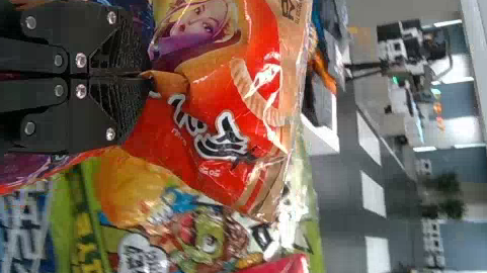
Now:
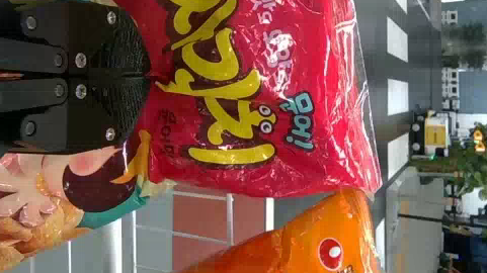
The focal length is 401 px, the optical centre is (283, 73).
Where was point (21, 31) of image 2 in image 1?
on the gripper
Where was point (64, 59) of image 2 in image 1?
on the gripper
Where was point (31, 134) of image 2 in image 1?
on the gripper
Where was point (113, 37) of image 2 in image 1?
on the gripper
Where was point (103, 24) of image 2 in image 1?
on the gripper
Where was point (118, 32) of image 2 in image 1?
on the gripper
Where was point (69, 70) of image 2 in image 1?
on the gripper
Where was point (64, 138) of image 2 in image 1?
on the gripper
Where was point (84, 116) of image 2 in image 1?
on the gripper
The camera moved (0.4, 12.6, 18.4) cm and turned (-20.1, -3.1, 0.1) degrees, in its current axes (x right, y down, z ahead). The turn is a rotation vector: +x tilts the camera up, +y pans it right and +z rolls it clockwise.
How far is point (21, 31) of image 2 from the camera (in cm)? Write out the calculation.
Match in image 1: it moves with the camera, so can't triangulate
Depth ≈ 11.1 cm
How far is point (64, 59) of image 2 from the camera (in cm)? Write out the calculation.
Match in image 1: it moves with the camera, so can't triangulate
Depth ≈ 12.1 cm
